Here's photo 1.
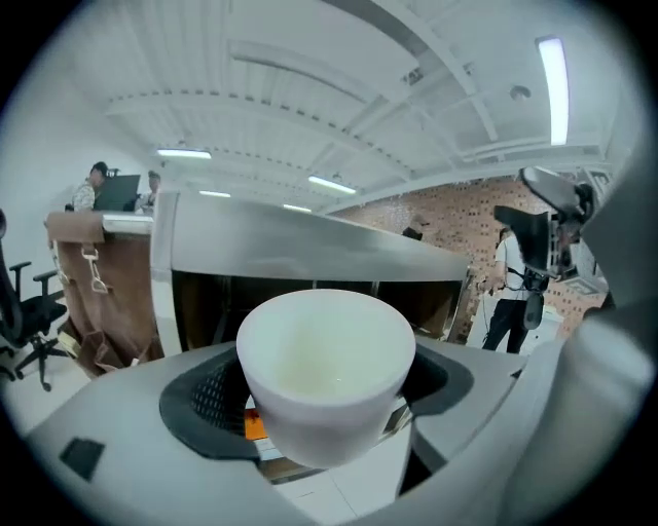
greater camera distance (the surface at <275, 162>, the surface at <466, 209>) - The surface at <275, 162>
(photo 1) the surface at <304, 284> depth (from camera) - 0.7 m
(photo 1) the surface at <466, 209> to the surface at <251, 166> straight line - 4.5 m
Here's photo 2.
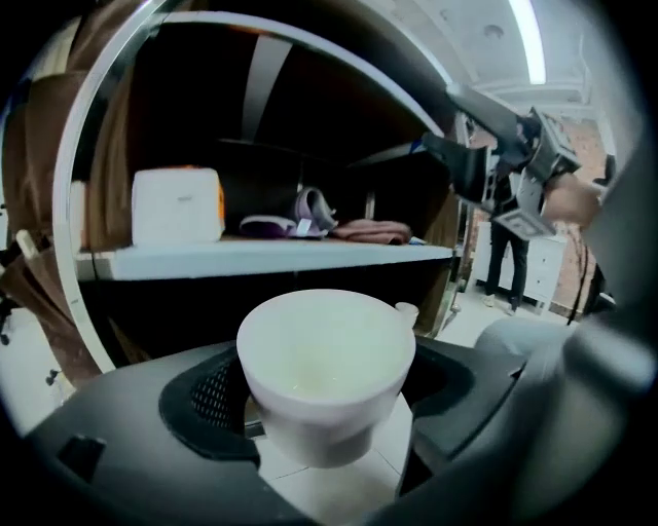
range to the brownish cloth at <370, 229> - 0.3 m
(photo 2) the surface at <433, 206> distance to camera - 0.5 m
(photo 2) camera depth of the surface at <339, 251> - 0.2 m
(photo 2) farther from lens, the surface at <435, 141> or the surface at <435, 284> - The surface at <435, 284>
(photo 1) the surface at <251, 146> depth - 2.7 m
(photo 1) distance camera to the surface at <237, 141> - 2.5 m
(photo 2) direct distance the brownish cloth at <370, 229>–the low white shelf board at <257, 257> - 0.2 m
